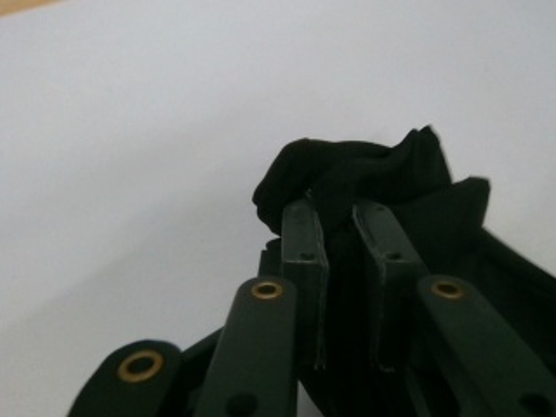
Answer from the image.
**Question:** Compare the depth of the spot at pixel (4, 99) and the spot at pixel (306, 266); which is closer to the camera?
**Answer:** The spot at pixel (306, 266)

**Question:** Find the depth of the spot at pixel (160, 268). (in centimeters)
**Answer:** 17.2 cm

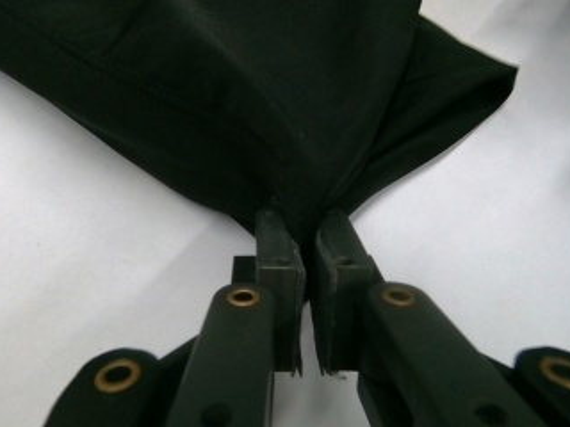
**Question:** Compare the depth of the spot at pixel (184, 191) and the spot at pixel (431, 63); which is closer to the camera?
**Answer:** The spot at pixel (184, 191)

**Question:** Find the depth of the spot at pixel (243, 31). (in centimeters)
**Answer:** 13.1 cm

